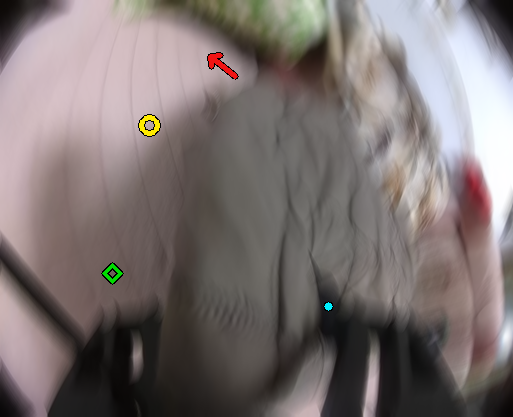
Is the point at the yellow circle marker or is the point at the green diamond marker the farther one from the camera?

the point at the yellow circle marker

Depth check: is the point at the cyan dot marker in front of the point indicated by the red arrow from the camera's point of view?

yes

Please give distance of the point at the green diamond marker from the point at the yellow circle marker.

approx. 13.9 cm

